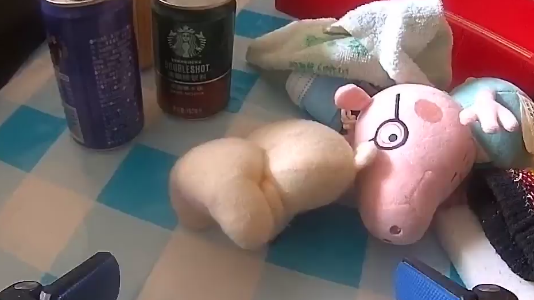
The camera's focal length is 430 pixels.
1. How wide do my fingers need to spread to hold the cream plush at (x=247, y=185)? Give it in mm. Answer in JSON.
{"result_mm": 53}
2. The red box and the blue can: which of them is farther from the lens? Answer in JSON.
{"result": "red box"}
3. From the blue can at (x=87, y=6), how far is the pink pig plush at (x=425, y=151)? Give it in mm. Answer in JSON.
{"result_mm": 190}
